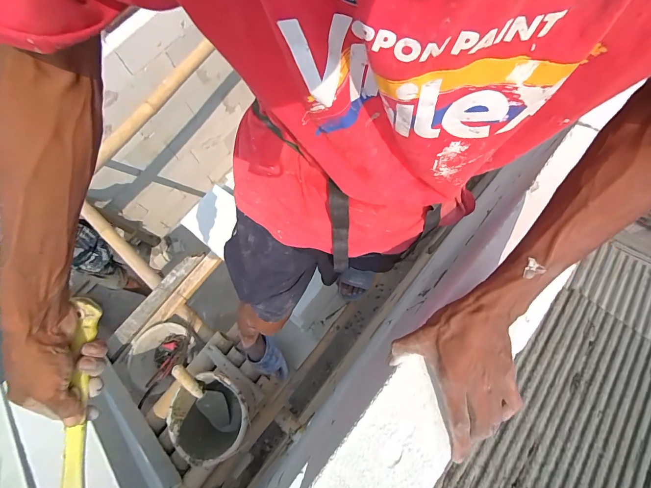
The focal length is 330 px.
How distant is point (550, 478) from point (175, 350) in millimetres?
2206

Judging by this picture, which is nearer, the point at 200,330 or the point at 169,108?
the point at 200,330

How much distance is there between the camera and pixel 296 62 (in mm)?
216

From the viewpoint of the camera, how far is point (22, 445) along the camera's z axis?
0.953 meters

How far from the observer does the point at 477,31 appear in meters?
0.166

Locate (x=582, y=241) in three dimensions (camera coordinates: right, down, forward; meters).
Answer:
(0.230, -0.002, 0.299)

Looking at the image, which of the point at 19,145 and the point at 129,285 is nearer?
the point at 19,145

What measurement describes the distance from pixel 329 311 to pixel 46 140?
102.2 centimetres

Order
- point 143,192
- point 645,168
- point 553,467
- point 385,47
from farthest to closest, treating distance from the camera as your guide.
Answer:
point 143,192 > point 553,467 > point 645,168 > point 385,47

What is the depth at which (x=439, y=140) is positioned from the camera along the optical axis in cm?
24.7

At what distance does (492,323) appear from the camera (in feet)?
1.103

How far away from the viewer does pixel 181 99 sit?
2167 millimetres

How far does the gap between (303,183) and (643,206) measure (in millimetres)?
323

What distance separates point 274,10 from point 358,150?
120mm

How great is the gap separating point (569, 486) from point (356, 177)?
2.542 meters

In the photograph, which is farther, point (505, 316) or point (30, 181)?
point (505, 316)

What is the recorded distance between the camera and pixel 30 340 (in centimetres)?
31.7

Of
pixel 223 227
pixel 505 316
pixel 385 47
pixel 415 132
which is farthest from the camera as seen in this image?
pixel 223 227

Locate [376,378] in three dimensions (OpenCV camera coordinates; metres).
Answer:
(0.101, 0.265, 0.659)

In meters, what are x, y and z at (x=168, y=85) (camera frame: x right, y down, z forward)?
(-0.727, -0.732, 1.549)

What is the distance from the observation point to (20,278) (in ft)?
0.997

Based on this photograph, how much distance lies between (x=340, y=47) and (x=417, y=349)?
303mm

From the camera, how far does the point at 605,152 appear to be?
0.934 ft
